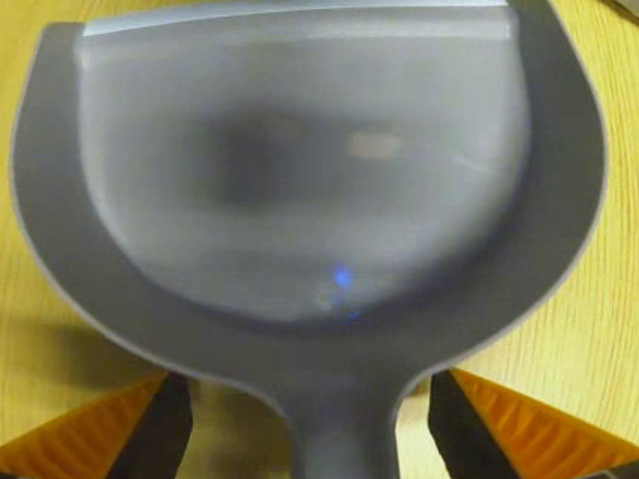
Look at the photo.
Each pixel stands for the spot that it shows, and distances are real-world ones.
As the crow flies, the point at x=220, y=238 to the point at x=564, y=428 is 4.8 inches.
As the crow flies, the point at x=368, y=416 to the point at x=518, y=75 is 5.6 inches.
As the crow flies, the point at x=71, y=160 to the point at x=470, y=159 is 5.5 inches.
The point at x=220, y=238 appears at a camera distance of 6.1 inches.
The distance between the camera and the point at x=71, y=160 comes out to 5.9 inches.
